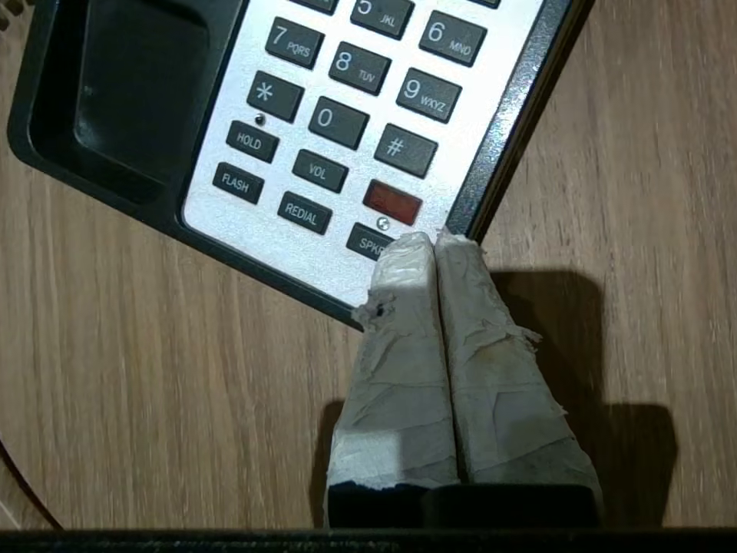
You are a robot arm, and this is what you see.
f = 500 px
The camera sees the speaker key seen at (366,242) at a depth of 0.138 m.
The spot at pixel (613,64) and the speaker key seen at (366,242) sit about 0.096 m from each other.
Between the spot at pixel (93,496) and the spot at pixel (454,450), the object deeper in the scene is the spot at pixel (93,496).
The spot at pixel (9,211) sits 0.196 m from the camera.
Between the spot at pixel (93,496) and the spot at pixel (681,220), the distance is 0.229 m.
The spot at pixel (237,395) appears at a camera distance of 0.178 m.
